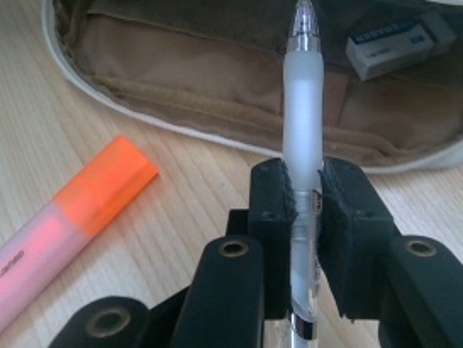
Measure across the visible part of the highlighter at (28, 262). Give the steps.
Physical size ≈ 2.4 cm
Opposite edges: (8, 241), (49, 284)
Apparent size = sqrt((49 - 8)^2 + (284 - 241)^2) = 59 px
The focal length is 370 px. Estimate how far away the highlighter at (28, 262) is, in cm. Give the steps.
Distance = focal length * physical size / apparent size = 370 * 2.4 / 59 = 15.1 cm
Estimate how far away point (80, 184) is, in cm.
15.2
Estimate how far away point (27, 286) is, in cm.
14.7
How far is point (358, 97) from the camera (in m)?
0.154
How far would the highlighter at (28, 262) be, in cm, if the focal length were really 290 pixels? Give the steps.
Distance = focal length * physical size / apparent size = 290 * 2.4 / 59 = 11.8 cm
